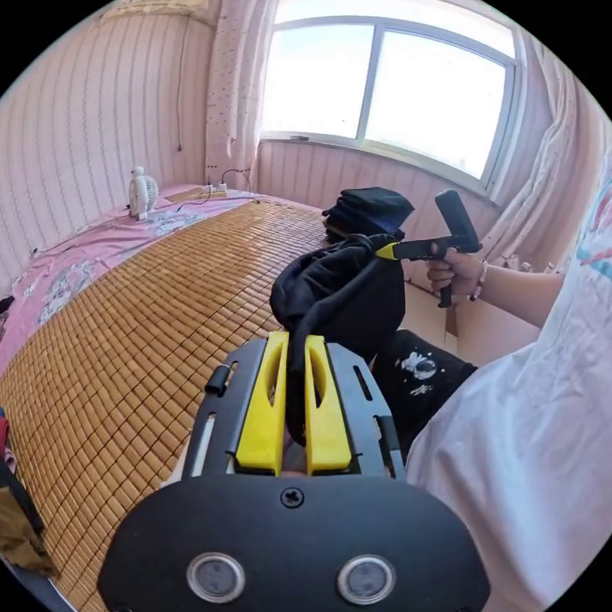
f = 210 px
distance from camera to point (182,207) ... 41.3 inches
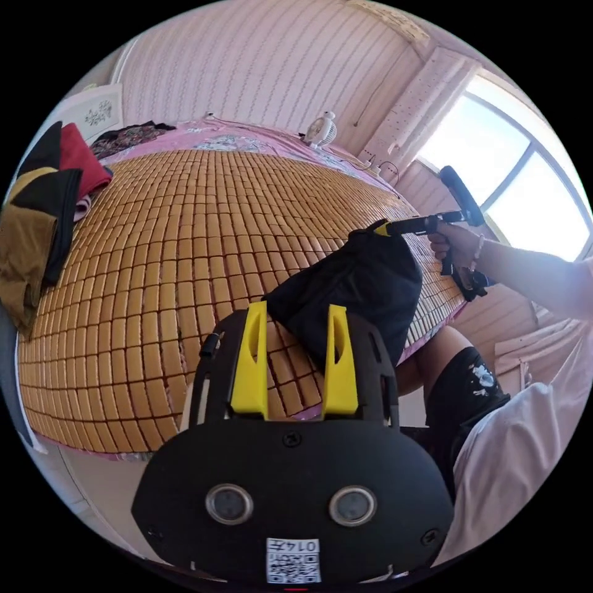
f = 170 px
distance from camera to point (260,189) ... 15.6 inches
